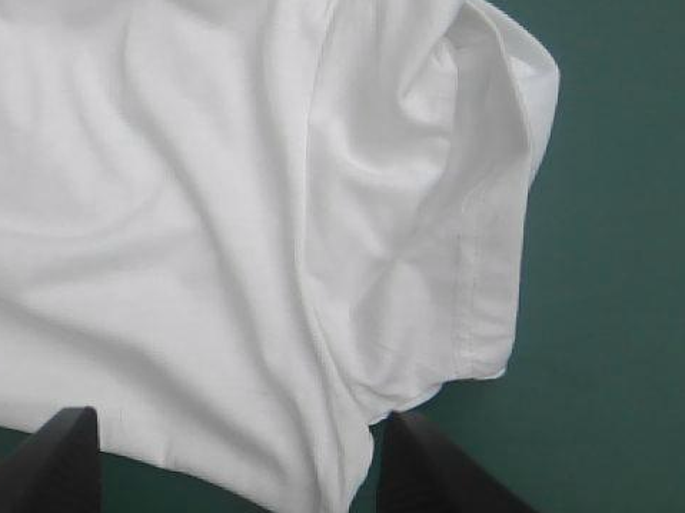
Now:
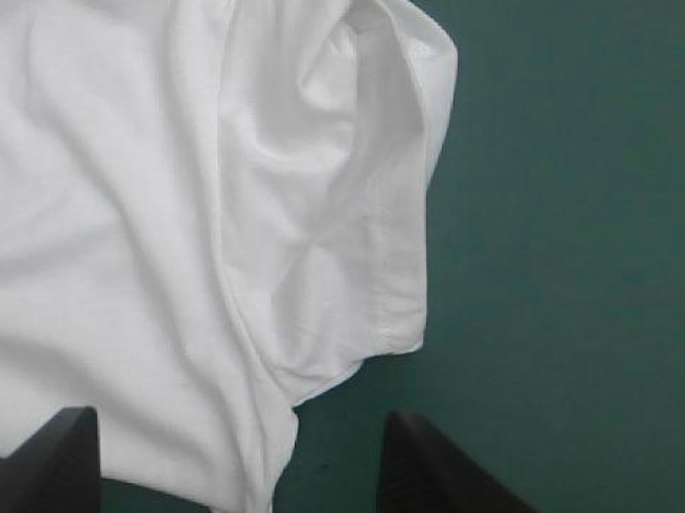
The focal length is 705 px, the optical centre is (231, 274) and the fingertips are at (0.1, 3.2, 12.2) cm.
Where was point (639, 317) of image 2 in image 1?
out of view
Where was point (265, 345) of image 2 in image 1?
[343, 359]
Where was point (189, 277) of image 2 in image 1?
[270, 286]
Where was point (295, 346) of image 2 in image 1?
[375, 363]
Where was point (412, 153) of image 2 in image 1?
[513, 173]
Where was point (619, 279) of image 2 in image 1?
out of view
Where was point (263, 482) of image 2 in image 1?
[339, 499]
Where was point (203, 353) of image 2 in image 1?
[281, 363]
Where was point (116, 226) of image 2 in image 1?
[201, 230]
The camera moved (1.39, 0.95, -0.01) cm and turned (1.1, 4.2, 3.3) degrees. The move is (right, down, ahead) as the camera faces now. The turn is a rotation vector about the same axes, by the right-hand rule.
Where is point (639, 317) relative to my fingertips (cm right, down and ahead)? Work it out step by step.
In image 1: out of view, so can't triangulate
Depth by eye ≈ 28.6 cm
Right of the camera ≈ 16.4 cm
Down from the camera ≈ 1.8 cm
Offset = (right, down, depth) − fingertips = (16.4, 1.8, 28.6) − (0.1, 3.2, 12.2) = (16.3, -1.4, 16.4) cm
Between the fingers? no
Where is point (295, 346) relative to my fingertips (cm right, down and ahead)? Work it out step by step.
In image 1: (375, 363)
Lens distortion: small
Corrected for the turn = (375, 363) rotated by (-1.1, -4.2, -3.3) degrees = (327, 369)
Parallax in x = 327 − 295 = 32 px
Pixels from centre = 327 − 231 = 96 px
Depth = (focal length × move right − pixels from centre × move ahead) ÷ parallax = (705 × 1.39 − 96 × (-0.01)) ÷ 32 = (979.95 − (-0.96)) ÷ 32 = 980.91 ÷ 32 = 30.7 cm
Right of the camera = (x − centre x) × depth ÷ focal length = (295 − 231) × 30.7 ÷ 705 = 2.8 cm
Down from the camera = (y − centre y) × depth ÷ focal length = (346 − 274) × 30.7 ÷ 705 = 3.1 cm
Offset = (right, down, depth) − fingertips = (2.8, 3.1, 30.7) − (0.1, 3.2, 12.2) = (2.7, -0.1, 18.5) cm
Between the fingers? no
